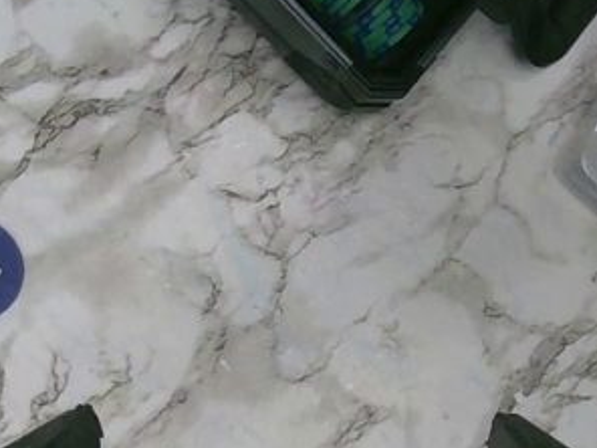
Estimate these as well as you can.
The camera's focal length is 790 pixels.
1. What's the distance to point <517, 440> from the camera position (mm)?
Roughly 123 millimetres.
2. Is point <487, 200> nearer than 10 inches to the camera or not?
no
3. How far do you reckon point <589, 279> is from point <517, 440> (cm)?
roughly 34.4 centimetres
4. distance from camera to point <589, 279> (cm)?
Depth: 44.2 centimetres.
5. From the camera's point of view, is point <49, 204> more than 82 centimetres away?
no
